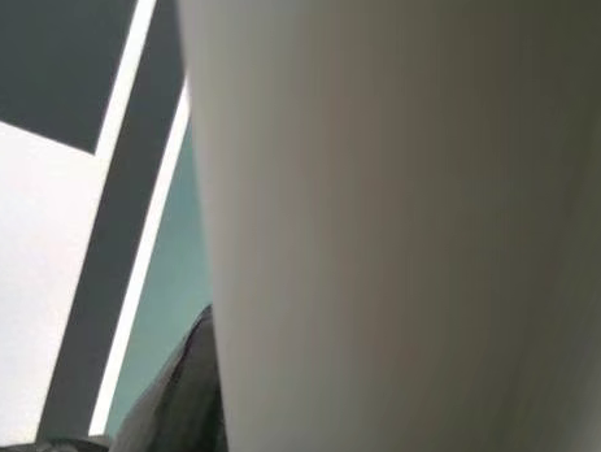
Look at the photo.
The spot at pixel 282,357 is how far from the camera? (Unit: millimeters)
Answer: 64
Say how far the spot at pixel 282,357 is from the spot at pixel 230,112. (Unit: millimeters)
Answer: 30
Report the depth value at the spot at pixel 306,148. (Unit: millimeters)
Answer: 57
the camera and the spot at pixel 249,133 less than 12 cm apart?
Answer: Yes.
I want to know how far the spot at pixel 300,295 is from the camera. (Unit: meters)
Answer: 0.06
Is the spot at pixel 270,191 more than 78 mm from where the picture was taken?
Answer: No.
